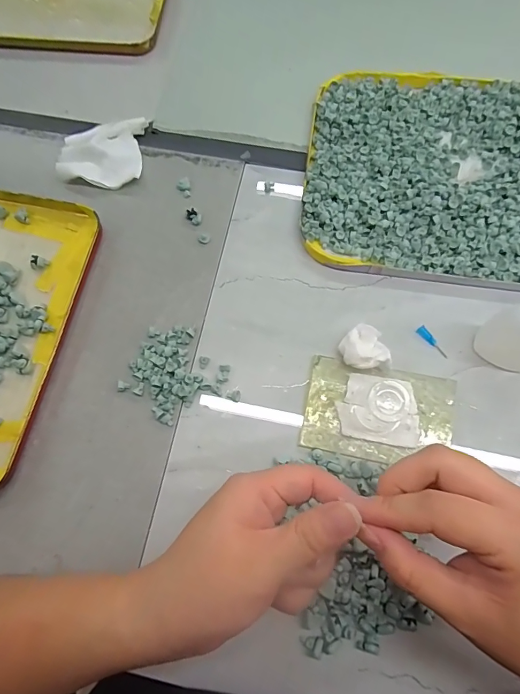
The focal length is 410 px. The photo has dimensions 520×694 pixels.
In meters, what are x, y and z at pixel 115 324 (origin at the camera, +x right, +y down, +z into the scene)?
(-0.118, -0.018, 0.332)

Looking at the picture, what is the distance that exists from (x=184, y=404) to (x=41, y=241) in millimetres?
193

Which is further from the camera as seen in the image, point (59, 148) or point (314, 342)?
point (59, 148)

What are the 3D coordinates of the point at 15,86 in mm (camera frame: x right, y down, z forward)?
(-251, -268, 418)

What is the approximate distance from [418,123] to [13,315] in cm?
38.5

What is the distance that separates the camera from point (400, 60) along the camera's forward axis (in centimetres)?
50.7

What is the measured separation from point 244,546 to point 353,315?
20.0 cm

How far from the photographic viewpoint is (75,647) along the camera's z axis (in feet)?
0.62

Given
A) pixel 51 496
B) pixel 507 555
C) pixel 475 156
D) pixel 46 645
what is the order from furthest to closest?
1. pixel 475 156
2. pixel 51 496
3. pixel 46 645
4. pixel 507 555

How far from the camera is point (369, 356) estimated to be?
0.30 m

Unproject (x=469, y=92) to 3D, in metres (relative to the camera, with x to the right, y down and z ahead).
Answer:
(0.191, -0.232, 0.370)

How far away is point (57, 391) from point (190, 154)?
0.24m

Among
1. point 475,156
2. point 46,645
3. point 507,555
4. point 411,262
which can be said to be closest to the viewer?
point 507,555

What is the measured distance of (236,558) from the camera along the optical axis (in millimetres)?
184

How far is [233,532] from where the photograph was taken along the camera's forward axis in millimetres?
191

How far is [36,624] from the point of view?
0.20m

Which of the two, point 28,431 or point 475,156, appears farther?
point 475,156

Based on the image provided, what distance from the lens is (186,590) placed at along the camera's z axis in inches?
7.12

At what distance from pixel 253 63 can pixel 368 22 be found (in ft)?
0.51

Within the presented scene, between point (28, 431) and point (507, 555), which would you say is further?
point (28, 431)

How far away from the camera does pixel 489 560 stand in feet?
0.54

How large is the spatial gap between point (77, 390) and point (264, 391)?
0.478 feet

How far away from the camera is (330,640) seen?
254 mm
